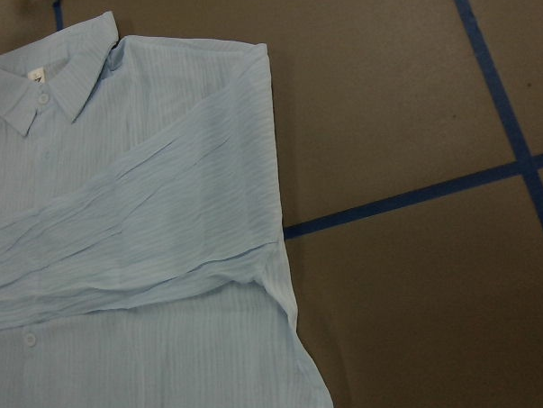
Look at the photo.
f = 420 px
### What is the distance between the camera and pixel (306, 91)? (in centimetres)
36.4 centimeters

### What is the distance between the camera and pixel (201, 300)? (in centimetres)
34.9 centimeters

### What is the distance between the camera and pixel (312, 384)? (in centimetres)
30.1 centimeters

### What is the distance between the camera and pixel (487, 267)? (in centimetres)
28.6 centimeters

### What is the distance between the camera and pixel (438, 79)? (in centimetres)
32.8 centimeters

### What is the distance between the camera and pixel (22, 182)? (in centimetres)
45.1 centimeters

